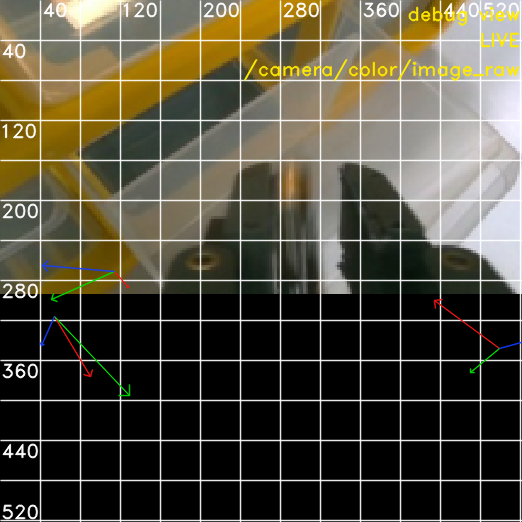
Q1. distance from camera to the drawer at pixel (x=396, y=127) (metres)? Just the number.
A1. 0.260

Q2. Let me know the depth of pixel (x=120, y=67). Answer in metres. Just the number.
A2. 0.116

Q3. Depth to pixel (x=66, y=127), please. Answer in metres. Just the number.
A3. 0.108

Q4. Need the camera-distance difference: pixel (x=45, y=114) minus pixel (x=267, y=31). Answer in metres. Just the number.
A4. -0.036

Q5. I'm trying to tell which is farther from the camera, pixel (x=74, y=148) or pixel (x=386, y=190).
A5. pixel (x=74, y=148)

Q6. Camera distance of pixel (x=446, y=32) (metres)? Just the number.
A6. 0.310

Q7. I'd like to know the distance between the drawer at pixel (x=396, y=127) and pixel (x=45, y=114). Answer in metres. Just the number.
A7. 0.210

